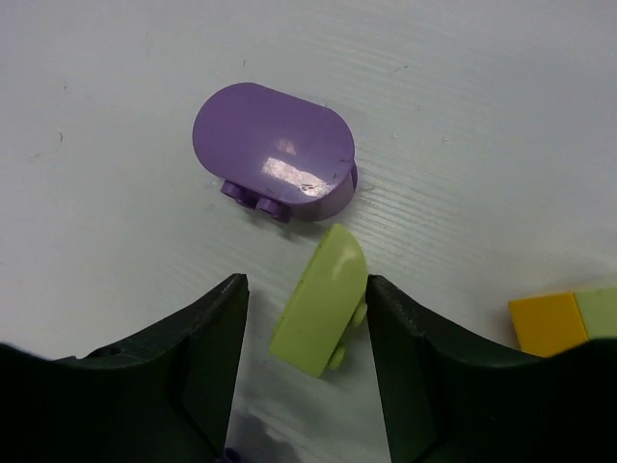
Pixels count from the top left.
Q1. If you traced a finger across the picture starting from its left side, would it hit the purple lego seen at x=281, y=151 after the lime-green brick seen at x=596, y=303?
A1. no

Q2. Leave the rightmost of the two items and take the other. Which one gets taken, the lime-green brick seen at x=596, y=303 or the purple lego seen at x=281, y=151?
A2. the purple lego

